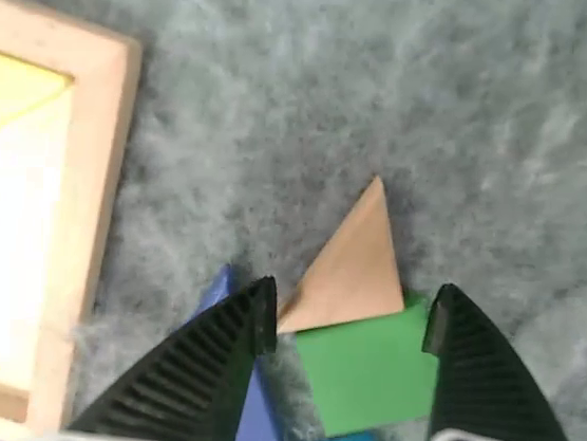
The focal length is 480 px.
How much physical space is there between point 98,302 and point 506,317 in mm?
110

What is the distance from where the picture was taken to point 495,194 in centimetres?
11.4

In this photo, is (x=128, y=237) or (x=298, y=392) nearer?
(x=128, y=237)

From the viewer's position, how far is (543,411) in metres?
0.083

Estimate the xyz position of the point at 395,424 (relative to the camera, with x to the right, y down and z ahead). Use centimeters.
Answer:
(3.1, 6.1, 14.6)

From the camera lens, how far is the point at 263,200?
117 mm

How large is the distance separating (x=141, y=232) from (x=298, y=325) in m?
0.047

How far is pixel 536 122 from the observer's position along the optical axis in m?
0.106

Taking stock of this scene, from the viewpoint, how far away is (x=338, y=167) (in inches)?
4.44

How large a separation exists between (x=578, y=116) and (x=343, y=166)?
0.169 ft

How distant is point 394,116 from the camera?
0.107 metres

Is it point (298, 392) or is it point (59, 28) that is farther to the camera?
point (298, 392)

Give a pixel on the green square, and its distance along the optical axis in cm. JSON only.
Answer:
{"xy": [365, 370], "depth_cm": 13.0}

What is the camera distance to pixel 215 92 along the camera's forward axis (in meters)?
0.106

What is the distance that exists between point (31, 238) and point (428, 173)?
0.100m

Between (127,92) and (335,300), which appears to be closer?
(127,92)

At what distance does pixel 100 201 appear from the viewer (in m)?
0.110

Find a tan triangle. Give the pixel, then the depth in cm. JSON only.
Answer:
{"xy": [352, 265], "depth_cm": 11.7}

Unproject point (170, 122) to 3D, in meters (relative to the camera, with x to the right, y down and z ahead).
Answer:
(-0.028, -0.022, 0.109)
